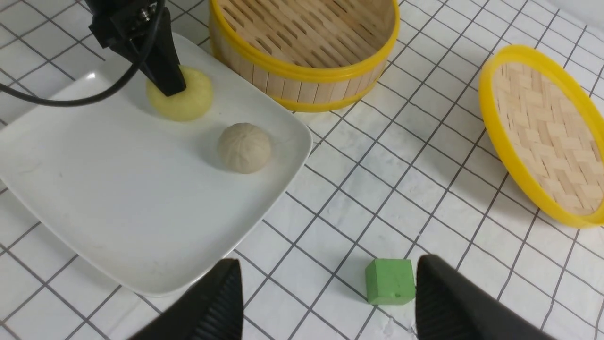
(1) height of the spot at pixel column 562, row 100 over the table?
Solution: 0.8 in
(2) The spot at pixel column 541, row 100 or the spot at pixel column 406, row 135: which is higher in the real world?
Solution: the spot at pixel column 541, row 100
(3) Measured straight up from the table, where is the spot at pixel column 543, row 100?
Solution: 1.0 in
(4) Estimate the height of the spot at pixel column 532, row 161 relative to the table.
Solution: 1.1 in
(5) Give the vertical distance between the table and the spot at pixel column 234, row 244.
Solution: 0.6 in
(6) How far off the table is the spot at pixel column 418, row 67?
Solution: 0.0 in
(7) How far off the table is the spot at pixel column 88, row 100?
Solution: 0.8 in
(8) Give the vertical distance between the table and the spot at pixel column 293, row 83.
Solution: 1.7 in
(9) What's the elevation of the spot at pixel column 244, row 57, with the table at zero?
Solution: 2.0 in
